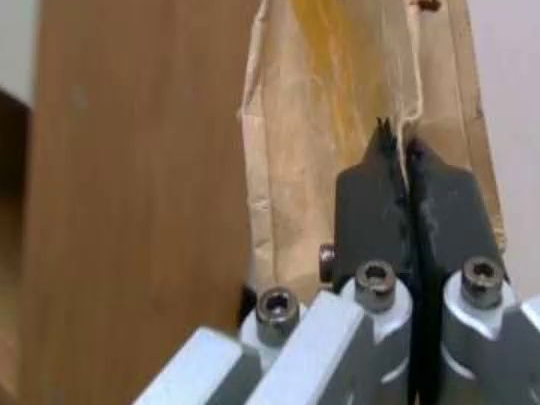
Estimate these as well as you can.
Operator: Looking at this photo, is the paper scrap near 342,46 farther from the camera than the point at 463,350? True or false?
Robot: True
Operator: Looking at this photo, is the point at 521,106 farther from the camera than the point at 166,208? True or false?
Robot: False
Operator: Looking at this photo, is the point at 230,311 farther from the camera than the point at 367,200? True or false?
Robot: True
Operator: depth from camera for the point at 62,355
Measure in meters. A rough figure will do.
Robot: 0.52
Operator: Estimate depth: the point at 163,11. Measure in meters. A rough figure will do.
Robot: 0.50
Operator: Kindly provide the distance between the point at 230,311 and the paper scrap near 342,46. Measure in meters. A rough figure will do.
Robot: 0.61
